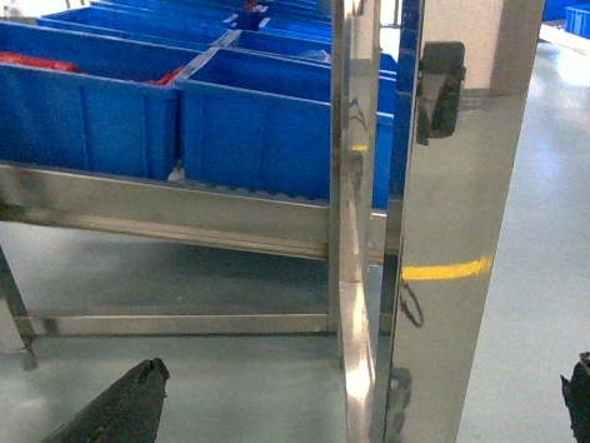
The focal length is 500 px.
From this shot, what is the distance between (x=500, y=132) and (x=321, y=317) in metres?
0.786

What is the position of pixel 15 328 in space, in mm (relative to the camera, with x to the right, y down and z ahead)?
(-467, 180, 846)

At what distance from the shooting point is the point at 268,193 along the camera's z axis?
904 millimetres

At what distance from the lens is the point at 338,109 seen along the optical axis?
2.491 feet

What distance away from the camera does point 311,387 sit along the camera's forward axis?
0.852 m

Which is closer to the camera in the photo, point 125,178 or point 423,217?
point 423,217

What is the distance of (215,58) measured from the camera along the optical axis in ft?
3.473

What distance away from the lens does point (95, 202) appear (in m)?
0.874

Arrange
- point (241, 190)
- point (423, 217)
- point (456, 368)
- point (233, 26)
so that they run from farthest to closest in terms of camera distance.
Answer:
1. point (233, 26)
2. point (241, 190)
3. point (456, 368)
4. point (423, 217)

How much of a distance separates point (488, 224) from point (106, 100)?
774 mm

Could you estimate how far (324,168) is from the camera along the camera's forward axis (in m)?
0.893

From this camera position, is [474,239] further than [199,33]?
No

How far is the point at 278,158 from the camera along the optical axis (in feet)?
2.905

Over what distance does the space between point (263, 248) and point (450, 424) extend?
0.676m

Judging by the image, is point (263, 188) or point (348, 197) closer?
point (348, 197)

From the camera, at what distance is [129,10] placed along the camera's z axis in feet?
5.307

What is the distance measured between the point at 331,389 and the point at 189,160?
467mm

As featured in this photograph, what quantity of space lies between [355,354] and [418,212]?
20.85 inches

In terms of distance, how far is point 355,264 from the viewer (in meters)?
0.793

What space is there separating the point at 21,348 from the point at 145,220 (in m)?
0.307

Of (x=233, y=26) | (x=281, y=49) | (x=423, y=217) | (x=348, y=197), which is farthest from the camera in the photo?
(x=233, y=26)

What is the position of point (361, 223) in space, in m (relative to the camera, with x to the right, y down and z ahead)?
(0.103, 0.004, 0.772)

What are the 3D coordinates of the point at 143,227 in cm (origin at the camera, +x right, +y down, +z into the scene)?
(-26.6, 1.1, 89.6)
